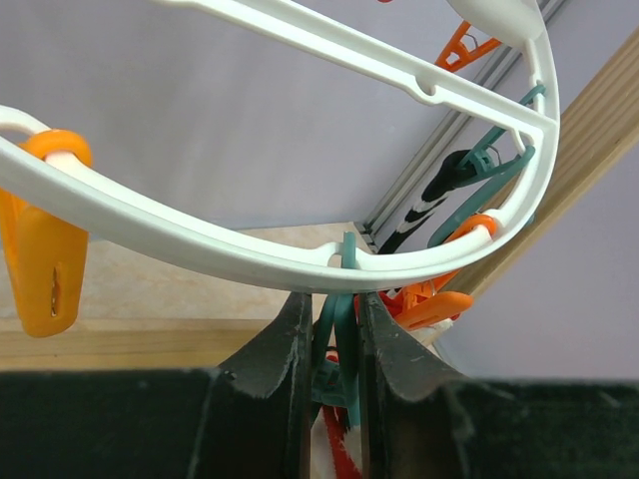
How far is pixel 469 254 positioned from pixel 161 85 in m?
0.426

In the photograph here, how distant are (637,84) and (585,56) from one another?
0.413 meters

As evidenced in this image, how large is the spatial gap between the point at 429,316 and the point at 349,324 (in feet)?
0.226

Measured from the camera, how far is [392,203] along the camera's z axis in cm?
84.8

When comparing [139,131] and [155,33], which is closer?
[155,33]

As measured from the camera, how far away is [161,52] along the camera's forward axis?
17.46 inches

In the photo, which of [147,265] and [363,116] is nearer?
[147,265]

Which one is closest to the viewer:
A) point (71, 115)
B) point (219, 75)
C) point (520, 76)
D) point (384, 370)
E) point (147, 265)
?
point (384, 370)

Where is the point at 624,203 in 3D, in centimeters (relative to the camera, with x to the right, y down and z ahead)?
(40.6, -4.9, 55.3)

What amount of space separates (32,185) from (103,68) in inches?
16.02

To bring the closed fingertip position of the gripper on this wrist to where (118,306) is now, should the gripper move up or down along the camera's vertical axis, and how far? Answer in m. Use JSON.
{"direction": "down", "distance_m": 0.060}

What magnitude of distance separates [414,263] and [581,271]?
0.578 metres

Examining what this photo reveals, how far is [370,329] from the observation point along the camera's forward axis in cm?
10.1

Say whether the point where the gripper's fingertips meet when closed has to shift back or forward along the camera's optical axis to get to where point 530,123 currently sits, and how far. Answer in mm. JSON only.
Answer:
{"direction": "forward", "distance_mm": 62}

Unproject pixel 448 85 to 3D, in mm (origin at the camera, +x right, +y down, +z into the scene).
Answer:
(55, -65, 179)

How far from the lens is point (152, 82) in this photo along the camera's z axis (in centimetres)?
46.3

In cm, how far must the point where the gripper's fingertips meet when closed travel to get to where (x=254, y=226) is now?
58.7

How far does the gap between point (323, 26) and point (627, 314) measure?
608 mm

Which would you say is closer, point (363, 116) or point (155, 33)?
point (155, 33)

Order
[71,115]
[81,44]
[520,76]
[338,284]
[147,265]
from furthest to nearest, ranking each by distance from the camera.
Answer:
[520,76] > [147,265] > [71,115] > [81,44] > [338,284]

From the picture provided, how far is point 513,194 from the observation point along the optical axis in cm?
18.7

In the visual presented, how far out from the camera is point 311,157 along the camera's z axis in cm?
66.6

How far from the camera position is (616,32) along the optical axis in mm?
545

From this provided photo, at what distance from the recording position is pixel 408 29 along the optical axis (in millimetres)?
555

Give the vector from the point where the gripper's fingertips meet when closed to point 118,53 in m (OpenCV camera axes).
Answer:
(-0.202, -0.201, 0.277)

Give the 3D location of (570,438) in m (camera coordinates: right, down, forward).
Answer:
(0.018, 0.014, 0.030)

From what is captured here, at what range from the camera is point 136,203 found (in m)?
0.095
